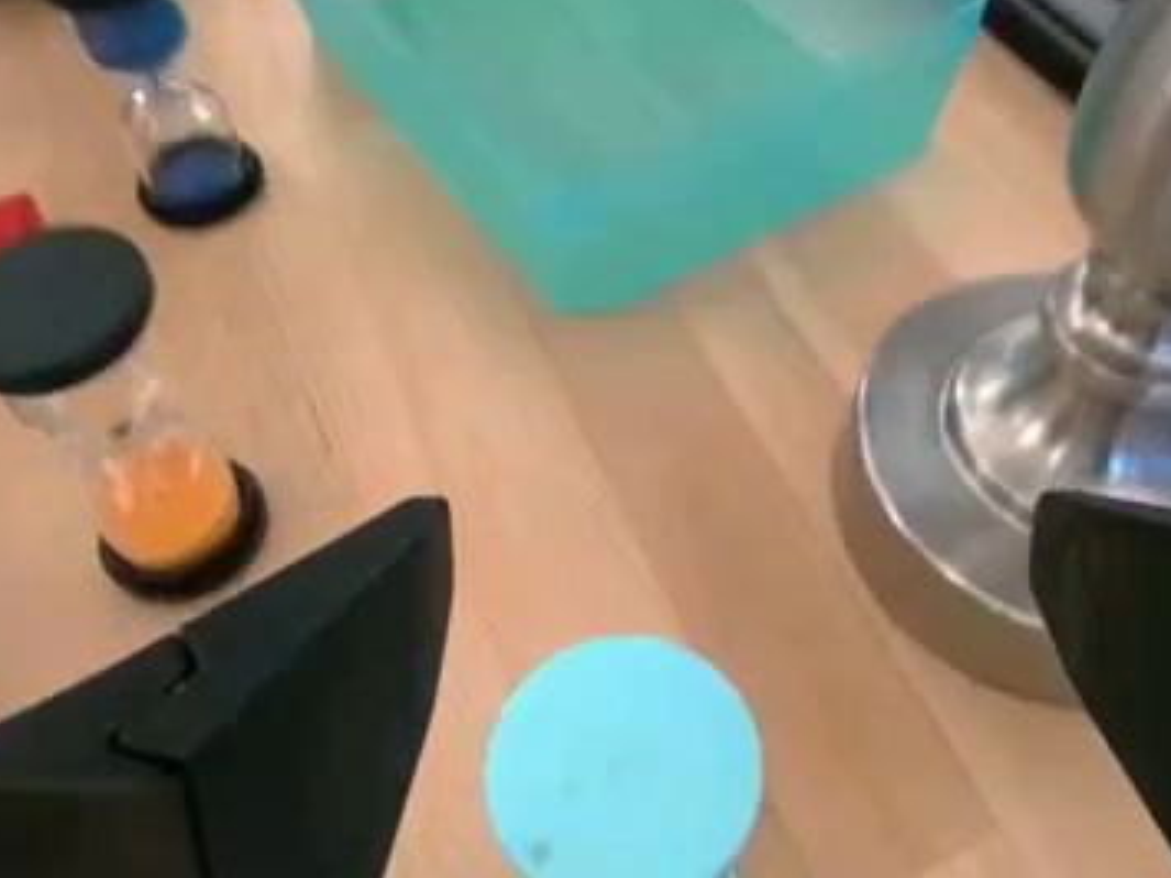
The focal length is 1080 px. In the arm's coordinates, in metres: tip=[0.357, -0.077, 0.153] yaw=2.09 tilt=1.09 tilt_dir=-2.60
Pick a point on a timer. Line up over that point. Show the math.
Timer: at (631, 783)
Going straight down, the gripper lands at: (744, 801)
Gap right in the picture: about -0.018 m
Gap up in the picture: about 0.002 m
Picture right, in the arm's axes = (cos(yaw), sin(yaw)) = (cos(2.09), sin(2.09)) = (-0.496, 0.868)
Picture up, in the arm's axes = (-sin(yaw), cos(yaw)) = (-0.868, -0.496)
Move = gap right * picture right + gap up * picture up = -0.018 * (-0.496, 0.868) + 0.002 * (-0.868, -0.496) = (0.007, -0.017) m
New position = tip + move = (0.357, -0.077) + (0.007, -0.017) = (0.364, -0.094) m
Distance to move = sqrt(0.007^2 + (-0.017)^2) = 0.018 m
Lined up to begin with (within 0.02 m)? 0.018 < 0.02, so yes
